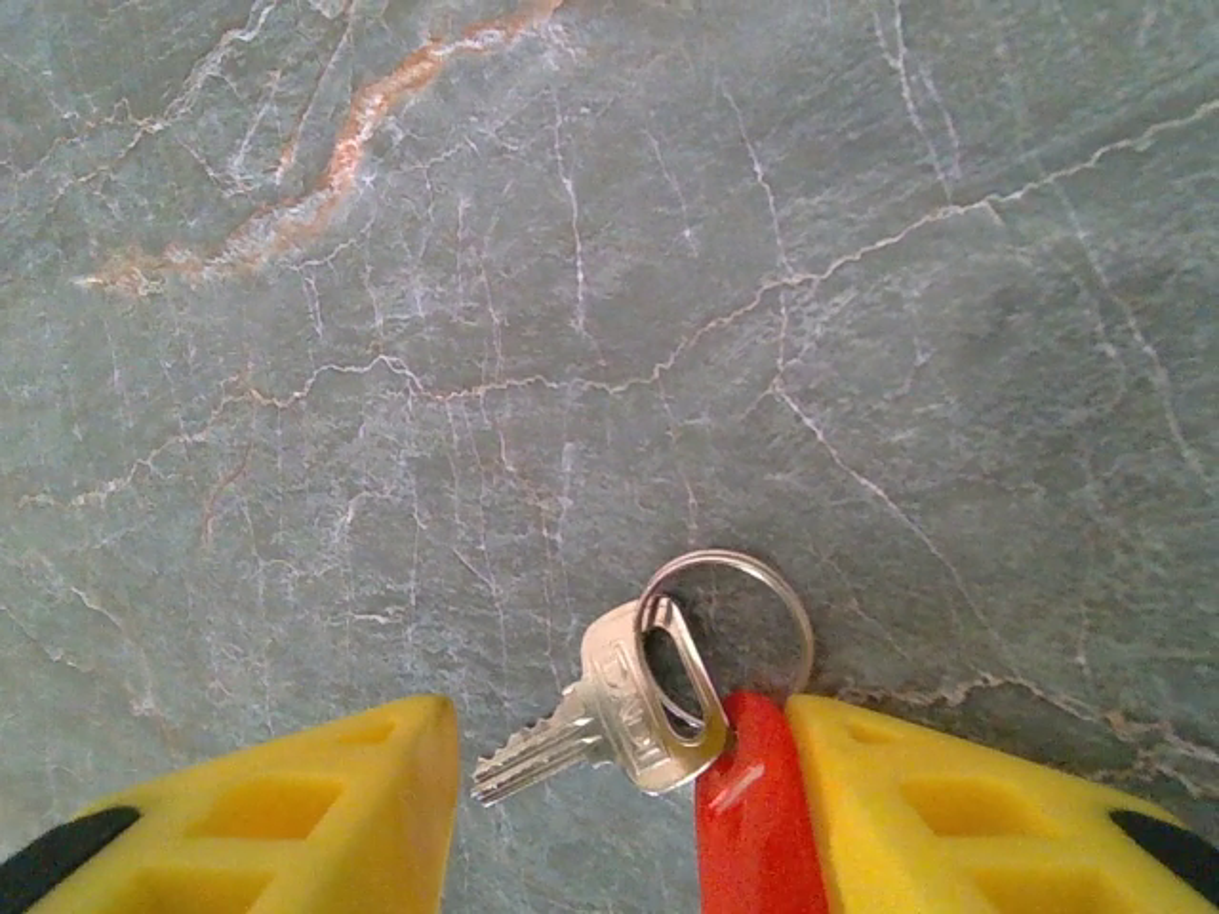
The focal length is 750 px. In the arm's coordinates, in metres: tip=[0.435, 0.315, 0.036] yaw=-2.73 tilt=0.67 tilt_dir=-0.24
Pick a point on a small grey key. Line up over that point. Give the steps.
Small grey key: pixel (612, 718)
Going straight down, the gripper lands at: (642, 715)
Gap right in the picture ≈ -0.005 m
Gap up in the picture ≈ -0.002 m
Picture right, in the arm's axes = (cos(yaw), sin(yaw)) = (cos(-2.73), sin(-2.73)) = (-0.916, -0.400)
Picture up, in the arm's axes = (-sin(yaw), cos(yaw)) = (0.400, -0.916)
Move = gap right × picture right + gap up × picture up = -0.005 × (-0.916, -0.400) + (-0.002) × (0.400, -0.916) = (0.004, 0.004) m
New position = tip + move = (0.435, 0.315) + (0.004, 0.004) = (0.439, 0.319) m
Length of the move = √(0.004² + 0.004²) = 0.006 m
Lined up before the move (within 0.02 m)? 0.006 < 0.02, so yes
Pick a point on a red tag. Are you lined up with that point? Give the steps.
Red tag: pixel (759, 865)
Going straight down, the gripper lands at: (642, 715)
Gap right in the picture ≈ 0.019 m
Gap up in the picture ≈ -0.009 m
Picture right, in the arm's axes = (cos(yaw), sin(yaw)) = (cos(-2.73), sin(-2.73)) = (-0.916, -0.400)
Picture up, in the arm's axes = (-sin(yaw), cos(yaw)) = (0.400, -0.916)
Move = gap right × picture right + gap up × picture up = 0.019 × (-0.916, -0.400) + (-0.009) × (0.400, -0.916) = (-0.021, 0.001) m
New position = tip + move = (0.435, 0.315) + (-0.021, 0.001) = (0.414, 0.316) m
Length of the move = √((-0.021)² + 0.001²) = 0.021 m
Lined up (within 0.02 m)? 0.021 ≥ 0.02, so no
